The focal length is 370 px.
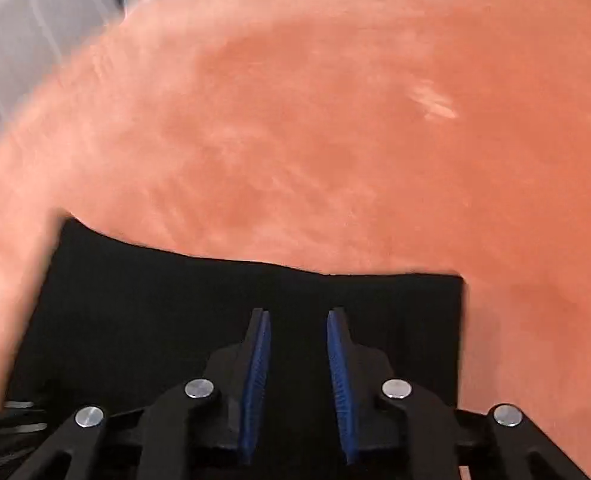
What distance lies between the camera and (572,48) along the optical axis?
387 mm

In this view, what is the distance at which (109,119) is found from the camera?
0.455m

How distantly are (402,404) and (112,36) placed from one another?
3.202 feet

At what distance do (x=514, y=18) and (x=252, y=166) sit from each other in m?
0.532

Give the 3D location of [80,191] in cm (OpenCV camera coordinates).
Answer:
(-24.9, -5.4, 37.2)

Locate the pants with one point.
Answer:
[157, 312]

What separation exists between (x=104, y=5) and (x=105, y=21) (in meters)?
0.093

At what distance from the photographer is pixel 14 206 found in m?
0.388

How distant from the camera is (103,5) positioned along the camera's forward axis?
1369mm

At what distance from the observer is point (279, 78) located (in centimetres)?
42.5

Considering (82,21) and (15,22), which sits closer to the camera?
(15,22)

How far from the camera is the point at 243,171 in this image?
13.14 inches

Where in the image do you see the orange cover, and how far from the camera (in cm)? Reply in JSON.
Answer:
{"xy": [420, 163], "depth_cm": 30.0}

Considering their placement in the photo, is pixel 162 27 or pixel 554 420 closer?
pixel 554 420

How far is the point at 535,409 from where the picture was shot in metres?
0.166

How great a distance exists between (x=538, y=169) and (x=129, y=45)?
30.18 inches

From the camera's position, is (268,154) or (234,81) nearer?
(268,154)

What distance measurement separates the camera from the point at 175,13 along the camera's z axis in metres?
0.709

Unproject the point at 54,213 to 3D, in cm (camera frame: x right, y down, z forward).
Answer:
(-28.0, -2.7, 35.9)
